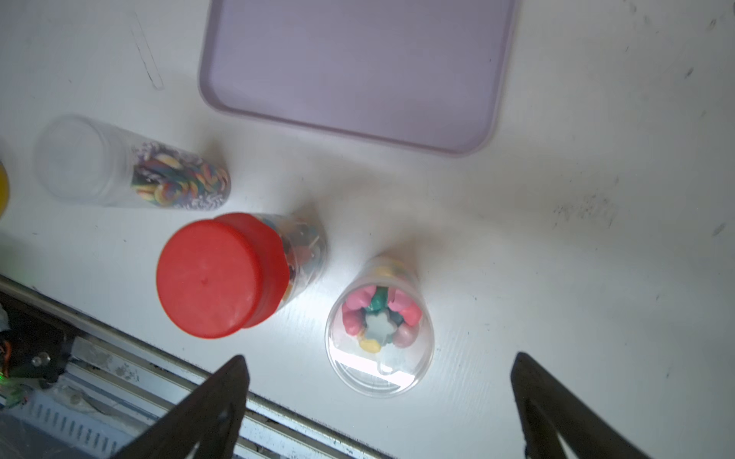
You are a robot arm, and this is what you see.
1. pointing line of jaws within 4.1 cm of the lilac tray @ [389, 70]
No
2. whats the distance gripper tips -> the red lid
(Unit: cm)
The fingertips are 10.7 cm from the red lid.
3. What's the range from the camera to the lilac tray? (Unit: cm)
Its depth is about 26.6 cm.
